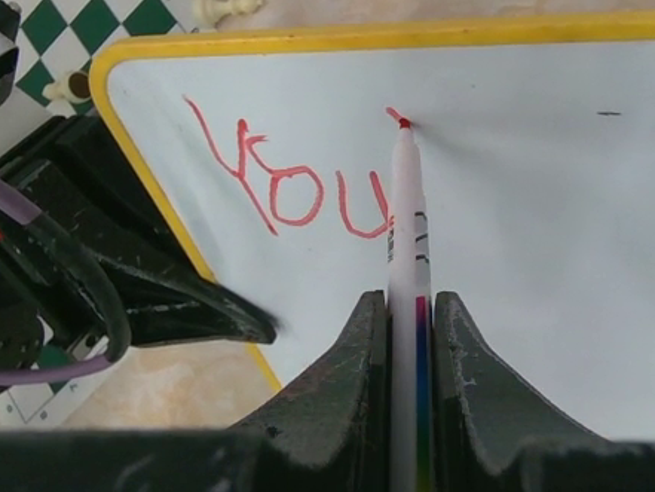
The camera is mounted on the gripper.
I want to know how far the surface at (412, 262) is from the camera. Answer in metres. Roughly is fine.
0.14m from the camera.

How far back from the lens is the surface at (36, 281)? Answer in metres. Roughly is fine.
0.31m from the camera.

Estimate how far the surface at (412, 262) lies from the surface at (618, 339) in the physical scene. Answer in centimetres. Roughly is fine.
About 11cm apart.

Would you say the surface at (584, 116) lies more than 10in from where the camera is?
No

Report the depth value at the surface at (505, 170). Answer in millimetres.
The depth is 189mm.

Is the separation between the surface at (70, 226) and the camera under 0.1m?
No

